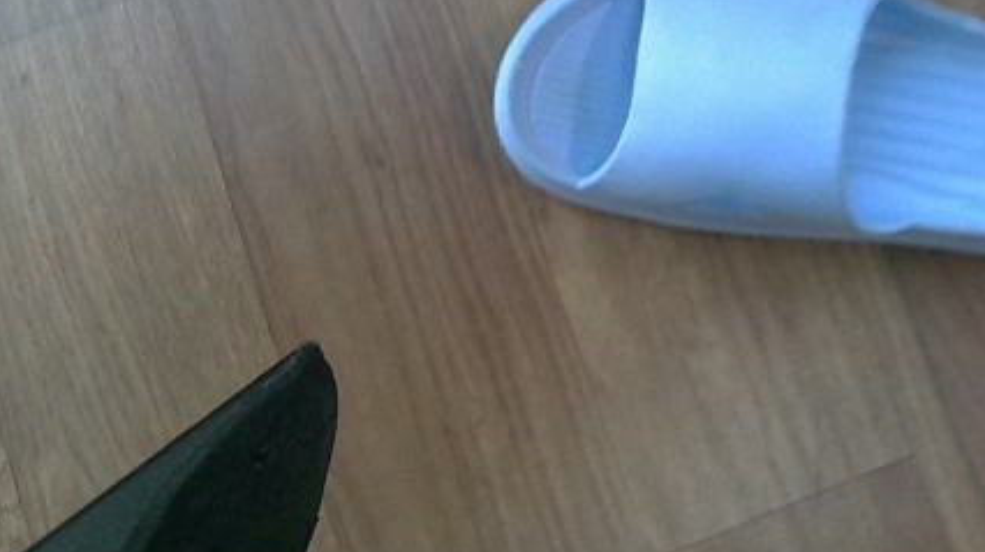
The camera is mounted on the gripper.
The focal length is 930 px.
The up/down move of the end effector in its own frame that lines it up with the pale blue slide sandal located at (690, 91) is 52 mm down.
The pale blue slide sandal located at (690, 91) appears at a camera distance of 294 mm.
